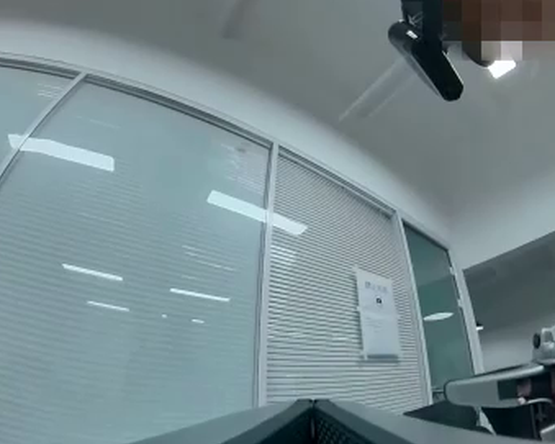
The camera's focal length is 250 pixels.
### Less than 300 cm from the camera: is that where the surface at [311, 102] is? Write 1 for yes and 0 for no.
1

